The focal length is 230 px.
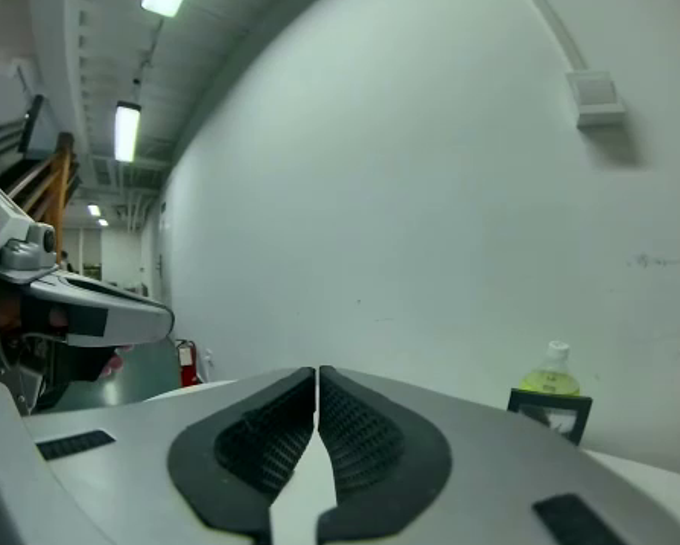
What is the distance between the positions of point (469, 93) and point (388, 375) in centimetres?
65.5

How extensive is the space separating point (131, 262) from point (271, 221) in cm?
480.2

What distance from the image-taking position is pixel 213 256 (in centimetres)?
123.7

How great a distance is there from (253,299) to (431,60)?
1.01 m

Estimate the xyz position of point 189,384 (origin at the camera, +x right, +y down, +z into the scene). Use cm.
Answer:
(-114.8, 89.7, 150.4)

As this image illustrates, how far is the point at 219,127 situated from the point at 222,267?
90.9 centimetres

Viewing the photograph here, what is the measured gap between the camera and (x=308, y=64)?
0.67 meters

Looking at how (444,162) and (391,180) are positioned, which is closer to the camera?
(444,162)

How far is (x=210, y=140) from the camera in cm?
129.3

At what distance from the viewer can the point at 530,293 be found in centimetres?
35.0

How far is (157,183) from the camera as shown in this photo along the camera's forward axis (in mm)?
2787

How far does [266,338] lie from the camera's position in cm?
88.2

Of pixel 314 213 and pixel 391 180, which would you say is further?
pixel 314 213

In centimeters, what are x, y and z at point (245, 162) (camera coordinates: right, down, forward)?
(-44.2, -52.1, 96.4)

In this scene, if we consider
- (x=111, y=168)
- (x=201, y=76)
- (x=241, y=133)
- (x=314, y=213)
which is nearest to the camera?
(x=314, y=213)

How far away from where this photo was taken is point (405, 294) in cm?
51.0

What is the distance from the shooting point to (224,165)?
1.12 metres
